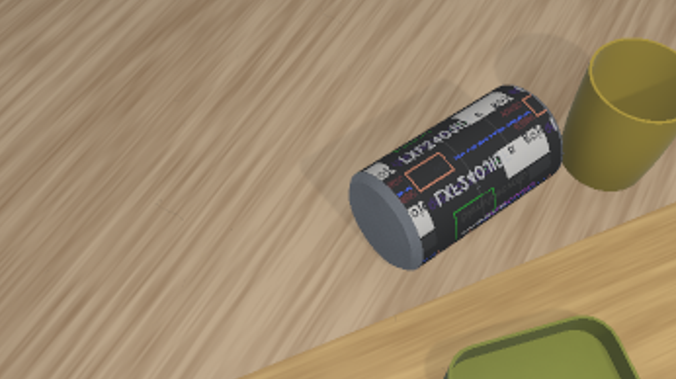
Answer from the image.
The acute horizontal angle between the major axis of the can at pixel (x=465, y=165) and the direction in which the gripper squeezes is 40°.
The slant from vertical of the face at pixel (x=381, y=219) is 0°.
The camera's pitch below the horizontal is 56°.
